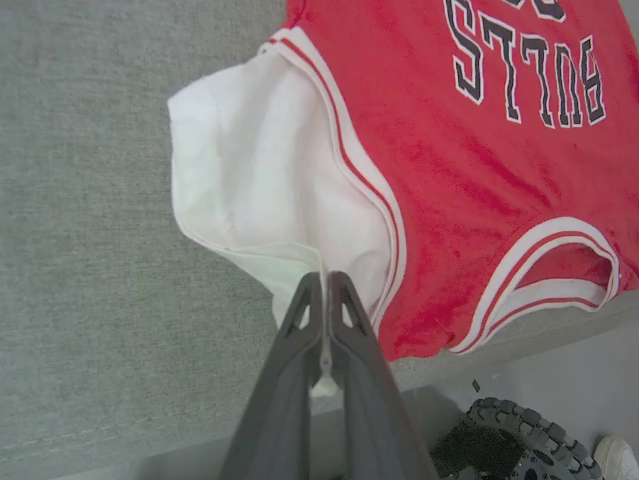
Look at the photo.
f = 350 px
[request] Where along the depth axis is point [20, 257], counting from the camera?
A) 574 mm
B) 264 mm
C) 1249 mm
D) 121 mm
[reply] D) 121 mm
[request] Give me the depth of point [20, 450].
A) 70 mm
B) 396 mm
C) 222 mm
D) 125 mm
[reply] D) 125 mm
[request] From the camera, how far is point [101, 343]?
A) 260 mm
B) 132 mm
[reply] B) 132 mm
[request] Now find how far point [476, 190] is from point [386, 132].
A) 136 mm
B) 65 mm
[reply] B) 65 mm
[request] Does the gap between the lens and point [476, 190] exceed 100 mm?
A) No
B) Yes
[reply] B) Yes
